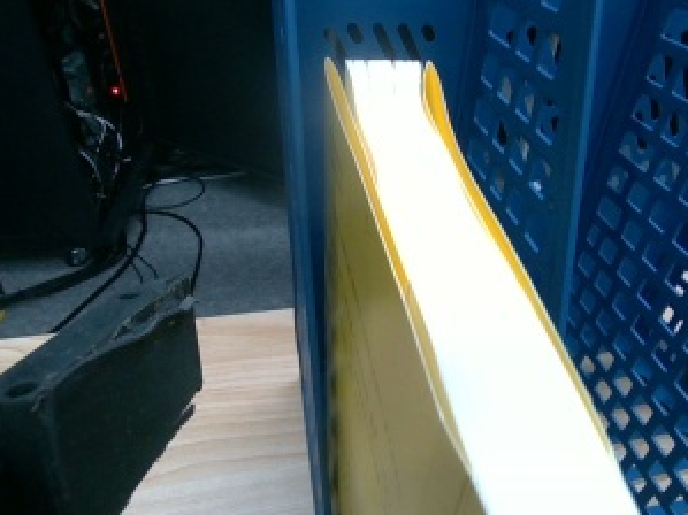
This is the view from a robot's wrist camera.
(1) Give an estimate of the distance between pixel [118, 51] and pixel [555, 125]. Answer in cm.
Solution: Approx. 176.4cm.
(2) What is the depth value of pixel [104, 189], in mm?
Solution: Approx. 1475mm.
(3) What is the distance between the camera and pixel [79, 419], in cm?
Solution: Approx. 6.4cm.
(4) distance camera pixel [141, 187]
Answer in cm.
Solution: Approx. 166.0cm.
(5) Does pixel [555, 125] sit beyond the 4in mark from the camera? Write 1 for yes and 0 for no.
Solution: 1
